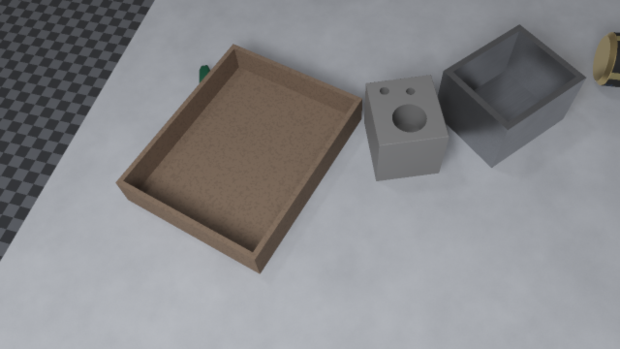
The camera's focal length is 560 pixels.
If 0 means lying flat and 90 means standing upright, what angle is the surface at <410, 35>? 0 deg.
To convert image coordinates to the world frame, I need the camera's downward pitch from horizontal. 60 deg.
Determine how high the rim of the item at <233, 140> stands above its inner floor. 0.029 m.
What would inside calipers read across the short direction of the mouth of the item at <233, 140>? 0.145 m.
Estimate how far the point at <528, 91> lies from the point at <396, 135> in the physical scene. 0.179 m.
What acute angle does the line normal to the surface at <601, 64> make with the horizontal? 0 deg.
